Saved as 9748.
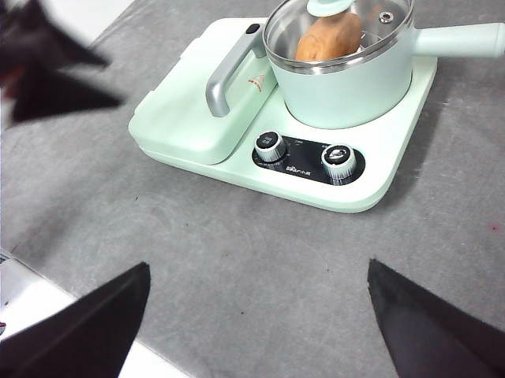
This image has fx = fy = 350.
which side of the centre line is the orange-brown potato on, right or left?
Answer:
Right.
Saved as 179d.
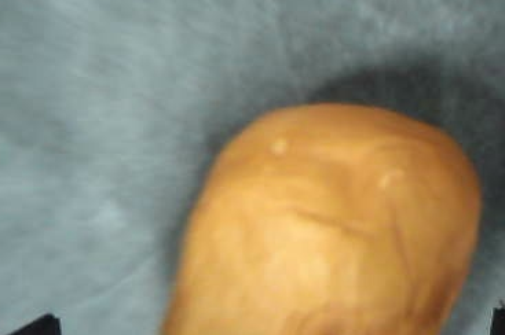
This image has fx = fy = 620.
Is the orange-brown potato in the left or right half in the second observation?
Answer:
Right.
